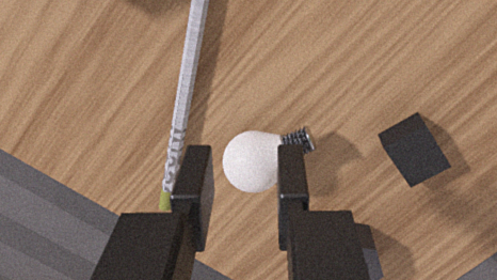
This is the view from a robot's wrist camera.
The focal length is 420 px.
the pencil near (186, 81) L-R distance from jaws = left by 0.03 meters
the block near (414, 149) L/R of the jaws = right
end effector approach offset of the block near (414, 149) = 0.07 meters
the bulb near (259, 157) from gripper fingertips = 0.07 meters
